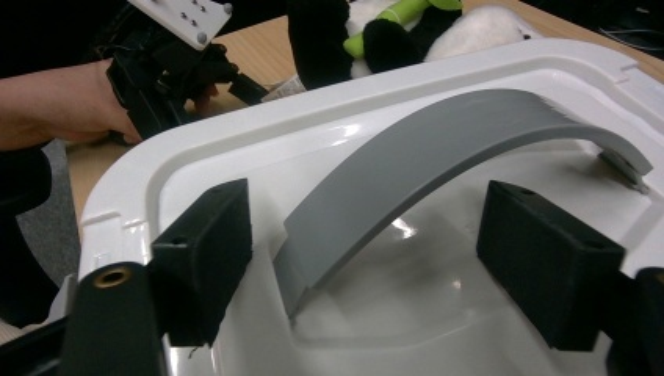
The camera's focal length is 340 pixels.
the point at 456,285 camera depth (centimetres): 9.4
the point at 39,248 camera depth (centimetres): 107.5
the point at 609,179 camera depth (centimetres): 11.5
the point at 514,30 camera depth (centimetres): 23.1
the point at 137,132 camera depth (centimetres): 28.3
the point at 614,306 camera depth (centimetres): 6.1
